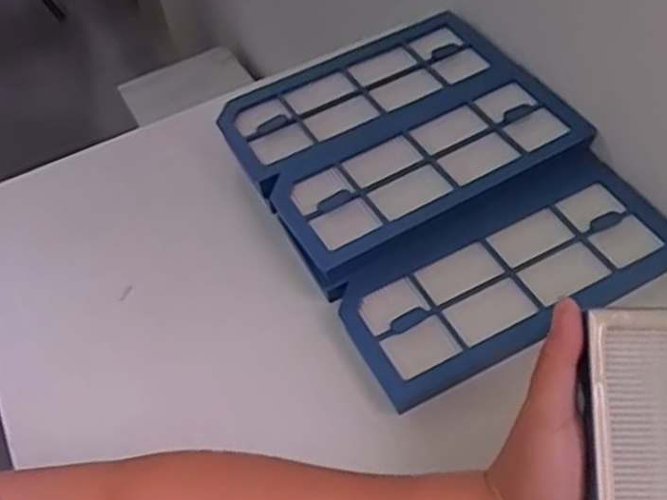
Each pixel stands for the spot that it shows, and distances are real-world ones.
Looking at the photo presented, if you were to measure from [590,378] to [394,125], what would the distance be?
0.852 feet

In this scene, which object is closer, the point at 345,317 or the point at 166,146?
the point at 345,317

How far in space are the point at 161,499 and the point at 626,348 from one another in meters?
0.208

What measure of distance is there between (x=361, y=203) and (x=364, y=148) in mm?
46

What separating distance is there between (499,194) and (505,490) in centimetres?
21.6

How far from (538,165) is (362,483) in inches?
9.73

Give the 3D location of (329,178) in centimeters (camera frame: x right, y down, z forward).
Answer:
(-0.3, -4.7, 47.5)

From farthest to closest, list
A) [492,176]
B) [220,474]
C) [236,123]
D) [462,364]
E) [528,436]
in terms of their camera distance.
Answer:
1. [236,123]
2. [492,176]
3. [462,364]
4. [220,474]
5. [528,436]

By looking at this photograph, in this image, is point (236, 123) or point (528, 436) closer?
point (528, 436)

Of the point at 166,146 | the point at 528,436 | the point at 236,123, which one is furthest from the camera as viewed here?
the point at 166,146

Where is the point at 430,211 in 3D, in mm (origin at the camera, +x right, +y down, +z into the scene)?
(60, -24, 442)

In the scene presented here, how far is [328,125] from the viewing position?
521mm

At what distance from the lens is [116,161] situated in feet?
1.839

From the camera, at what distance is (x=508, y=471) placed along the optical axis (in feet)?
0.952

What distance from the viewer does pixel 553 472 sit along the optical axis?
0.281 metres

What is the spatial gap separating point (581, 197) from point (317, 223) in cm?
17.3

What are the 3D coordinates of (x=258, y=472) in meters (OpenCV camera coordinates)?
(-0.034, 0.102, 0.324)

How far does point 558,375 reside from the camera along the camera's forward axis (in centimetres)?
28.9

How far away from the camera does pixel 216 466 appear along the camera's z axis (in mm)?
326

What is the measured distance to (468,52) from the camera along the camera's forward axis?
1.781 ft

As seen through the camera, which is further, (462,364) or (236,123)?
(236,123)

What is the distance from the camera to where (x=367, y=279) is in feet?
1.423

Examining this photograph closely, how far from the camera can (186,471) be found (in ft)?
1.058
